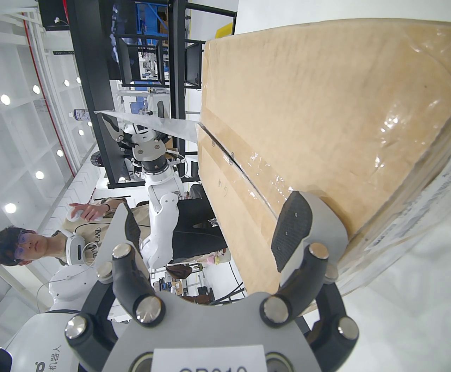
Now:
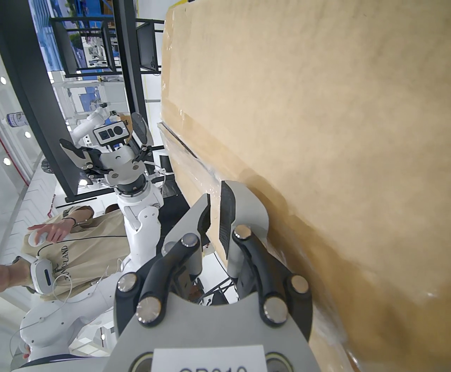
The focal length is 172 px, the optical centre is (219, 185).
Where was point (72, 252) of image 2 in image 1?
[103, 233]
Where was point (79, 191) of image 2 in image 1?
[119, 181]
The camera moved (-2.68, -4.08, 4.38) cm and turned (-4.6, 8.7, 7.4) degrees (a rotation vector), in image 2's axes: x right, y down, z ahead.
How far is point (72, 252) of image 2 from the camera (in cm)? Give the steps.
Match in image 1: (103, 233)
Lens distortion: too large to triangulate
Estimated depth: about 74.0 cm
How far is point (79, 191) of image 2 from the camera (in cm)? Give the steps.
Match in image 1: (119, 181)
Lens distortion: small
Corrected for the turn = (119, 181) rotated by (4.6, -8.7, -7.4) degrees = (80, 182)
Parallax in y = 182 - 191 = -9 px, too small to triangulate
Estimated depth: about 68.0 cm
